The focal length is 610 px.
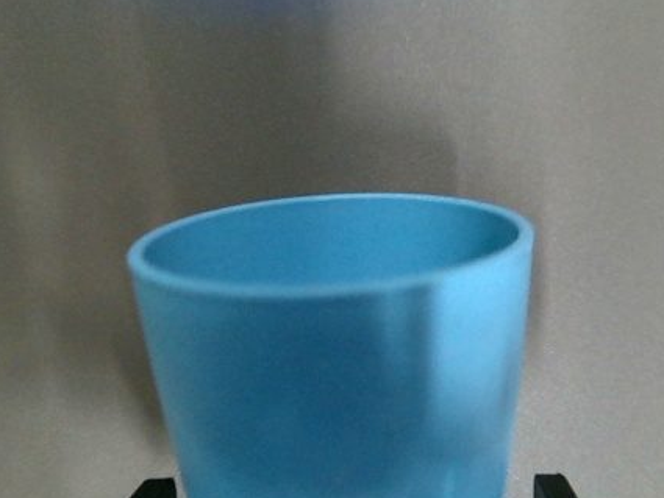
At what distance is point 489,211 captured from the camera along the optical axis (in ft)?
0.489

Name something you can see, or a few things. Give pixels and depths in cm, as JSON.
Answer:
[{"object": "cup", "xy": [339, 409], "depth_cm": 10.6}]

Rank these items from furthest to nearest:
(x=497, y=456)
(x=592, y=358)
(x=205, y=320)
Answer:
(x=592, y=358) → (x=497, y=456) → (x=205, y=320)

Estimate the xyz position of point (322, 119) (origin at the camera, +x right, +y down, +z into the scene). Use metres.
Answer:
(-0.002, -0.033, 0.157)

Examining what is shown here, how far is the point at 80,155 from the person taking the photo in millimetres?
159

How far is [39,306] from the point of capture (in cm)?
16.6

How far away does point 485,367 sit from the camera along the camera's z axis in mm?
125

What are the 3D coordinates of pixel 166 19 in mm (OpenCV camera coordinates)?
(-40, -56, 153)

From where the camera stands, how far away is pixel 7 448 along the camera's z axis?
17.1 centimetres

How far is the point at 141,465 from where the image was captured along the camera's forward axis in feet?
0.565

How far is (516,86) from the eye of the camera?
6.07 inches

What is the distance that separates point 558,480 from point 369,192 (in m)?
0.085

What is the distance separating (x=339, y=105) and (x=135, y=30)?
52 millimetres

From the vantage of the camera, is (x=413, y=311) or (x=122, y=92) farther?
(x=122, y=92)

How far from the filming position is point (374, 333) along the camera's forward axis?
0.341 ft

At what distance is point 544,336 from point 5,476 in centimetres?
15.4

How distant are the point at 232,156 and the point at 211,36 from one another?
0.029 meters

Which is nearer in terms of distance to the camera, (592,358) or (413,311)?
(413,311)
